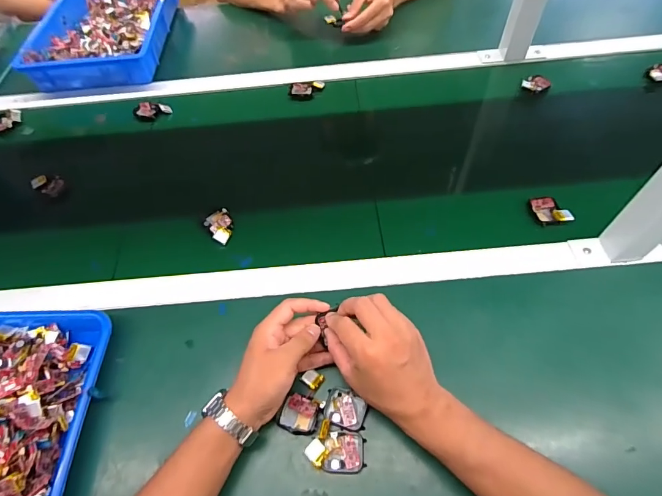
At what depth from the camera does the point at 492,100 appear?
31.74 inches

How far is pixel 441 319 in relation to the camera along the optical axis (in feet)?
1.589

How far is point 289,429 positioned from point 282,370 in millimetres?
74

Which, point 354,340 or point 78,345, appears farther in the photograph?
point 78,345

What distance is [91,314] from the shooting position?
0.473m

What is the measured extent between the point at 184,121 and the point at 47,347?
0.442m

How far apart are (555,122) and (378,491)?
0.660 m

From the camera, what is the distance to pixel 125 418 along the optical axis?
43.7 cm

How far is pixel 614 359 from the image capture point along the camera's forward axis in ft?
1.448

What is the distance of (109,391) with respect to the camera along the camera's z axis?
443 mm

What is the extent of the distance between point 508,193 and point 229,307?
0.412 metres

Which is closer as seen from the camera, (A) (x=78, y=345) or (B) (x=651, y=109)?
(A) (x=78, y=345)

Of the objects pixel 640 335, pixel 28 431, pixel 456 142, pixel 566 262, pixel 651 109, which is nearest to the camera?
pixel 28 431

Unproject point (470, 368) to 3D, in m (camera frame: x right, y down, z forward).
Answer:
(0.160, 0.139, 0.461)

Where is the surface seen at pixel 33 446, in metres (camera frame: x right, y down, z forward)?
(-0.291, 0.195, 0.389)

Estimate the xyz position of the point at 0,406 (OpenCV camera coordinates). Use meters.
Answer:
(-0.334, 0.161, 0.403)

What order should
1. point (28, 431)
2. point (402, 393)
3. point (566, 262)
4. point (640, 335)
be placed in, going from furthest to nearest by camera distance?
point (566, 262) > point (640, 335) > point (28, 431) > point (402, 393)

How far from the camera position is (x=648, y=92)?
68.8 centimetres

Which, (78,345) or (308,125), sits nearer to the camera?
(78,345)

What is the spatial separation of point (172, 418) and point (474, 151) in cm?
79.9

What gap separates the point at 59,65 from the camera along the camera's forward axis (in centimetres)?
70.9

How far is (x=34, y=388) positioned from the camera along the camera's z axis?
0.425m

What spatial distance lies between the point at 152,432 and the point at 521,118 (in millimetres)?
767
